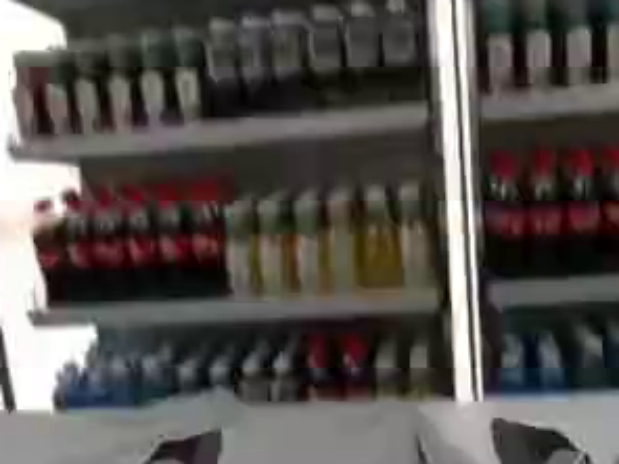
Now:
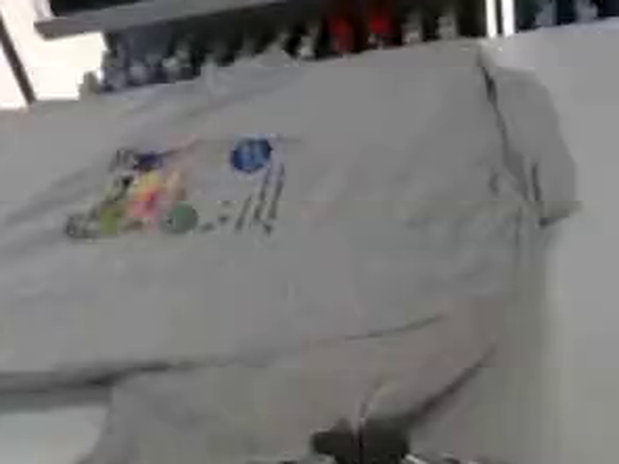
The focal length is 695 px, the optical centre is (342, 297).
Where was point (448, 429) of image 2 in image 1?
out of view
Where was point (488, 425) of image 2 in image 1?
out of view
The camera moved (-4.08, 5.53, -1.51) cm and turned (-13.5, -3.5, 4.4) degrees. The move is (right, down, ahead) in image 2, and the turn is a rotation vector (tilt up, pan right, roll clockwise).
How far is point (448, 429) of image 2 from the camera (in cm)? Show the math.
Match in image 1: out of view, so can't triangulate
Depth by eye ≈ 27.8 cm
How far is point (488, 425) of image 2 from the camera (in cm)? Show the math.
Match in image 1: out of view, so can't triangulate
Depth by eye ≈ 27.5 cm
